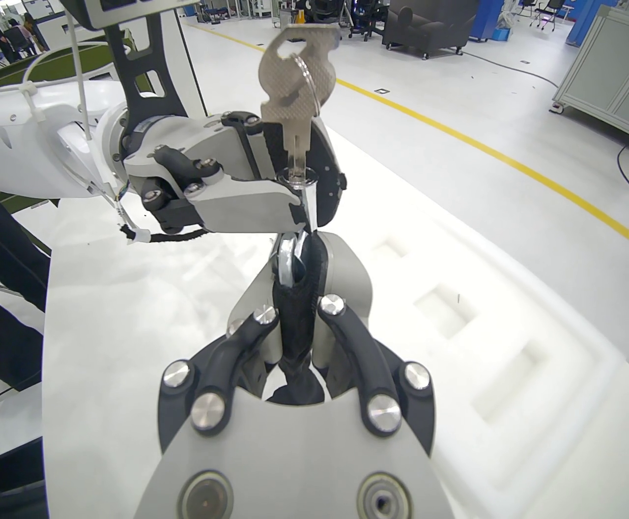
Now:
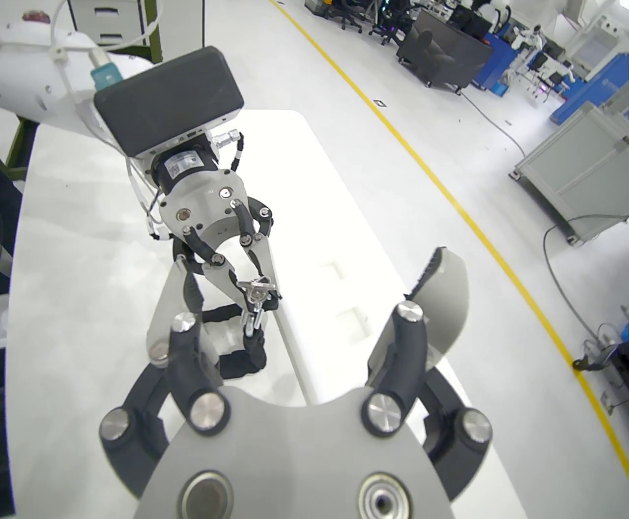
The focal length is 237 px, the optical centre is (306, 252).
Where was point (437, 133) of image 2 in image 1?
[453, 97]
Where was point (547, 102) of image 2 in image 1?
[556, 30]
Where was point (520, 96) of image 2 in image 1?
[525, 34]
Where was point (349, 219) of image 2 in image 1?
[389, 189]
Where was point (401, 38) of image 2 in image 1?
[381, 28]
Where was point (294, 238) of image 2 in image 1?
[331, 227]
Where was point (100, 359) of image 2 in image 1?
[137, 422]
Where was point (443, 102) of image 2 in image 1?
[447, 67]
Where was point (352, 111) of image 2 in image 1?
[356, 109]
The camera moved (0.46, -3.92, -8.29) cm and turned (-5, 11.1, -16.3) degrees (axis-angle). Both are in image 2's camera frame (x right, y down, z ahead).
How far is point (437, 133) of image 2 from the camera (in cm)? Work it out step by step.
Same point in image 1: (453, 97)
Lens distortion: too large to triangulate
Depth by eye ≈ 235.2 cm
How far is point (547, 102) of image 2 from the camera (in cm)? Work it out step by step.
Same point in image 1: (556, 30)
Lens distortion: too large to triangulate
Depth by eye ≈ 559.6 cm
